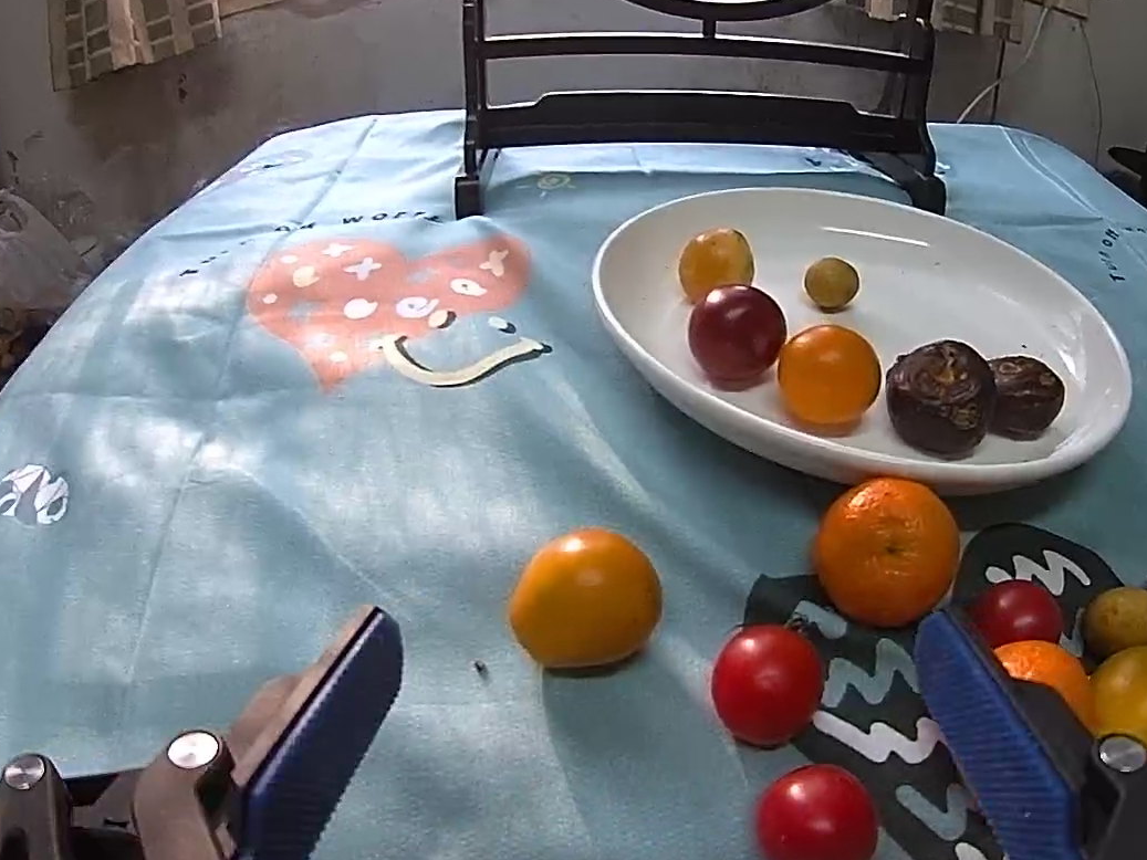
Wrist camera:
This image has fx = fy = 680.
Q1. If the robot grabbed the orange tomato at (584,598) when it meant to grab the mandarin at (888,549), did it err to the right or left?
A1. Left

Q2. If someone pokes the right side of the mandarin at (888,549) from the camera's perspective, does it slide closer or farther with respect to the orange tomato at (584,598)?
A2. Closer

